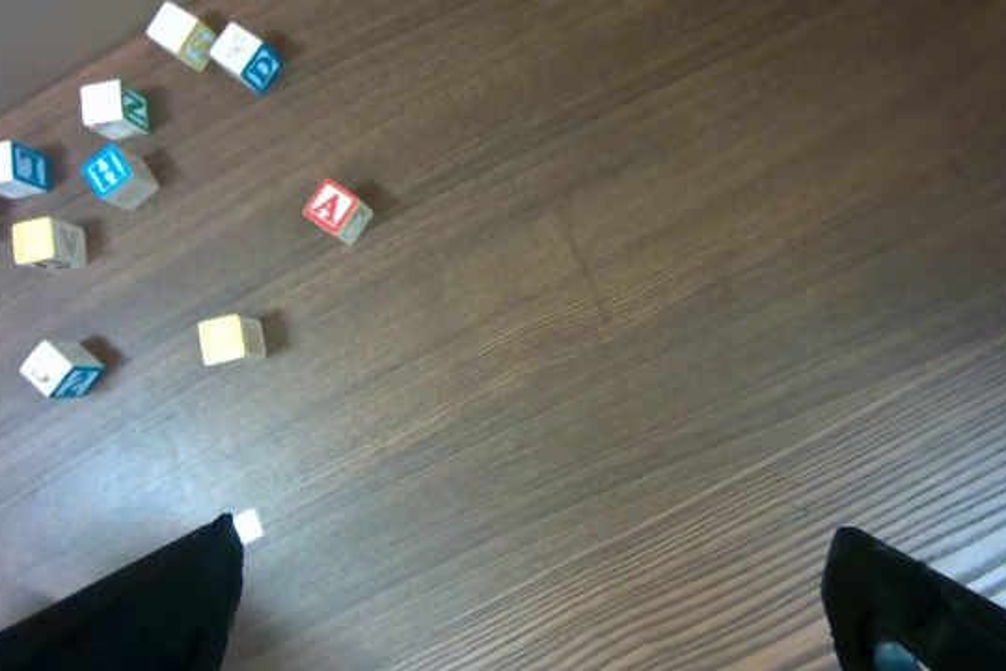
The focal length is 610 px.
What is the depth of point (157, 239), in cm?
45.6
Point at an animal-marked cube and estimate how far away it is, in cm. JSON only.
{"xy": [338, 211], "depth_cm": 41.4}
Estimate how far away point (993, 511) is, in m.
0.387
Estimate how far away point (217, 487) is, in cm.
43.2
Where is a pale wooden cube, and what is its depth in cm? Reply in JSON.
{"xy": [47, 239], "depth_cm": 43.0}
